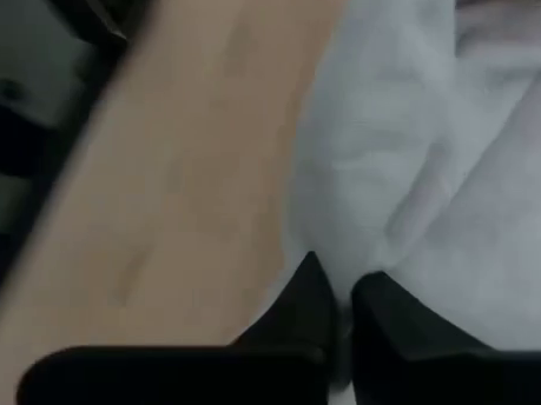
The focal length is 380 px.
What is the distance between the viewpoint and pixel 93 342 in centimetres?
17.0

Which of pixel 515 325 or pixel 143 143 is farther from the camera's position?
pixel 143 143

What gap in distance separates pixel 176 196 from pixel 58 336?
8.0 centimetres

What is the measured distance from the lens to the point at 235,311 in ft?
0.55

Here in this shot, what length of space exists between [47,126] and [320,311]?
0.677 ft

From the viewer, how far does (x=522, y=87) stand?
173 mm

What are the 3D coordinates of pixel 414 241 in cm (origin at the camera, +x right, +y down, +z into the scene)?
(5.8, 1.6, 14.9)

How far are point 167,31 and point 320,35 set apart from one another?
9.3 cm

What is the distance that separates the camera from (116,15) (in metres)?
0.21

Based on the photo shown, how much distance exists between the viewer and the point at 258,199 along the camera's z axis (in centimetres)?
18.6

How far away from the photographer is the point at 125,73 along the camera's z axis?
226 millimetres

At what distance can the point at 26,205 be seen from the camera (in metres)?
0.20

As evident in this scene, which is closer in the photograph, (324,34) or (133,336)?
(133,336)

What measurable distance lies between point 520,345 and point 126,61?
0.806 feet

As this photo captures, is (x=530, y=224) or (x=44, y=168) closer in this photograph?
(x=530, y=224)

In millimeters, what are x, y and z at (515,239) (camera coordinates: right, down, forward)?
(104, 16, 153)

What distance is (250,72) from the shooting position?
0.22 m

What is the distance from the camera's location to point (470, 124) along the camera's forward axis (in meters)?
0.16

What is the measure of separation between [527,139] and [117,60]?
0.22 m

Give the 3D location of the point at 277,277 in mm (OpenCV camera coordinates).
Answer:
(4, 34, 171)

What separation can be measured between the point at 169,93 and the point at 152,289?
0.11 metres
